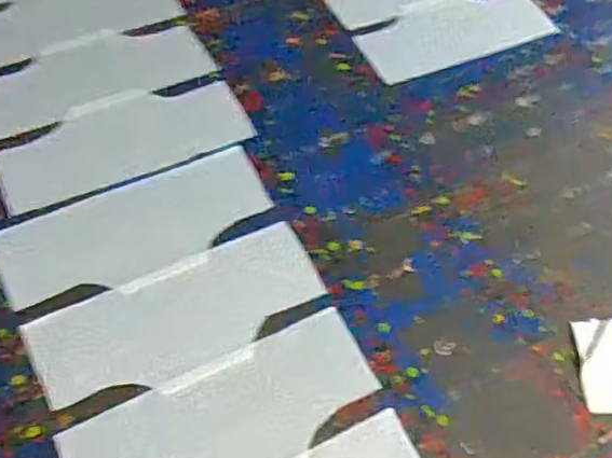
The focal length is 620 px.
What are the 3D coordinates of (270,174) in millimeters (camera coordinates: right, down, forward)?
(-40, -64, 759)

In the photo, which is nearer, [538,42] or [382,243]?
[382,243]

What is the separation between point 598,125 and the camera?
0.797 m

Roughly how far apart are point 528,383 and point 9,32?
2.544 ft

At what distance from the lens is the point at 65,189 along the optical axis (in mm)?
726

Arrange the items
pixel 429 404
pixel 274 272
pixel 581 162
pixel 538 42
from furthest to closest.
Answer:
pixel 538 42, pixel 581 162, pixel 274 272, pixel 429 404

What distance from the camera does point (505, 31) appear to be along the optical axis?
878 mm

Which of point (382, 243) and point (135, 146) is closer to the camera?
point (382, 243)

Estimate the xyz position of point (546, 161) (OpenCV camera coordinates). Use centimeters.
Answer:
(30.4, -8.6, 76.5)

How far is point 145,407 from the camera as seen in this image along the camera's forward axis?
58.9 centimetres

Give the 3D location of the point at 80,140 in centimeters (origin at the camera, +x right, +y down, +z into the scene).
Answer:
(-25.4, -9.8, 75.4)

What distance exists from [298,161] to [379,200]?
112mm

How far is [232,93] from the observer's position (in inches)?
32.75

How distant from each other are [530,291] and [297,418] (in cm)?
28.8

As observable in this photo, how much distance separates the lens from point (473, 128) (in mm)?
796

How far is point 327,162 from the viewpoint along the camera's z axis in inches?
30.01

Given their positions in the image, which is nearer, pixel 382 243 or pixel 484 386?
pixel 484 386

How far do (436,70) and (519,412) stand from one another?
47.6cm

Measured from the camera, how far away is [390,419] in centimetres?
57.7

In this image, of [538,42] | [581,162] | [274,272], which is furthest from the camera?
[538,42]

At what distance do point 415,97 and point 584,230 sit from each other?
0.277 meters

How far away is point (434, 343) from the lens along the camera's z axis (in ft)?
2.034

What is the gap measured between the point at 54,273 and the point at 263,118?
12.19 inches
